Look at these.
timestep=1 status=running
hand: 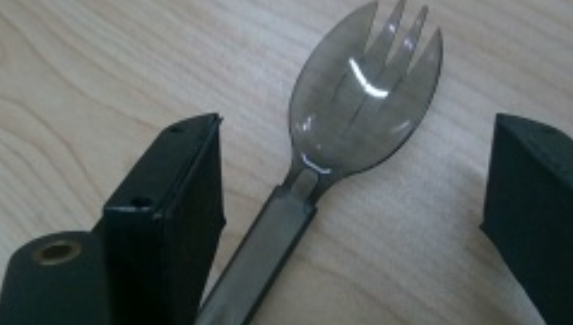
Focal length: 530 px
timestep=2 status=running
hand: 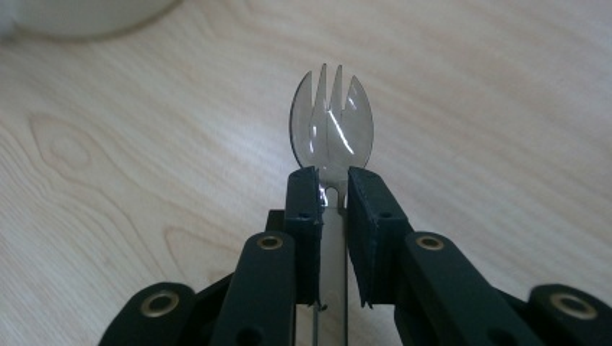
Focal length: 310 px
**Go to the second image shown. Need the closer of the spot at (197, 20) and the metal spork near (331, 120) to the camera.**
The metal spork near (331, 120) is closest.

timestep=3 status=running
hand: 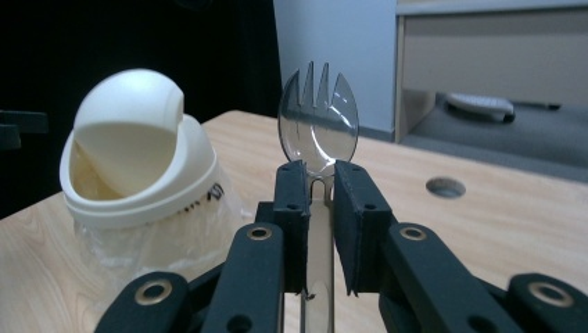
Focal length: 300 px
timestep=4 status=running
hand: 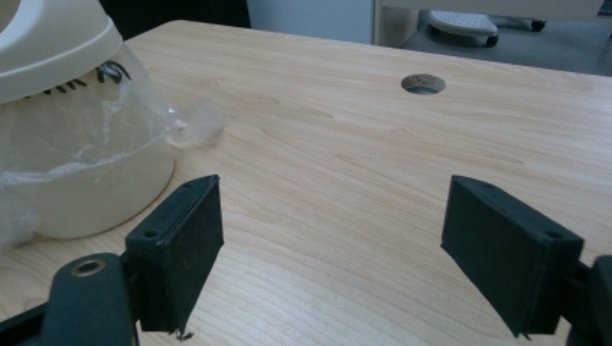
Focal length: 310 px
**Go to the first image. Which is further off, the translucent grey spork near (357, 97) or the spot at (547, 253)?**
The translucent grey spork near (357, 97) is further away.

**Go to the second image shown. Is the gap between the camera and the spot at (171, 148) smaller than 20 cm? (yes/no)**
yes

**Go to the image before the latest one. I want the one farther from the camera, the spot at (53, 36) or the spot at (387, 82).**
It's the spot at (387, 82).

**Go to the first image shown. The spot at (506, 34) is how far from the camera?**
I'd estimate 12.7 cm.

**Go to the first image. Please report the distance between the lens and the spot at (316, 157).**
It's roughly 12.2 cm from the lens.

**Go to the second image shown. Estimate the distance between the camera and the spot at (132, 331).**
Somewhere near 4.9 cm.

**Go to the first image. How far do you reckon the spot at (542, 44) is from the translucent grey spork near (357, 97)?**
Around 4.9 cm, point to point.

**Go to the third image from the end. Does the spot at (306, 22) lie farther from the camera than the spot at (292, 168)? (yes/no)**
yes

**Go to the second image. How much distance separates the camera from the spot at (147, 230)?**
It's about 13.9 cm away.

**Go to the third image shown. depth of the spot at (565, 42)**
106.9 cm, roughly.

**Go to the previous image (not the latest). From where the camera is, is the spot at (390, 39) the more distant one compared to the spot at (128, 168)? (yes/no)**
yes

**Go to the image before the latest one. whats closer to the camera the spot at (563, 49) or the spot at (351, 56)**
I'd say the spot at (563, 49).

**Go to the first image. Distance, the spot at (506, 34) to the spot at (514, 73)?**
Just about 1.1 cm.

